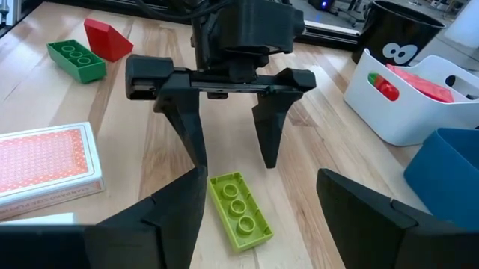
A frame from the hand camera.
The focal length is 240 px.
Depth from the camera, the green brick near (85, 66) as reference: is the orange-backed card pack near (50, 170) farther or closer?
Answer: Closer.
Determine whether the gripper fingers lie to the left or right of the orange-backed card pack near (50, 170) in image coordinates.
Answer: Right.
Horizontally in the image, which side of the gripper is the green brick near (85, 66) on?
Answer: Left.
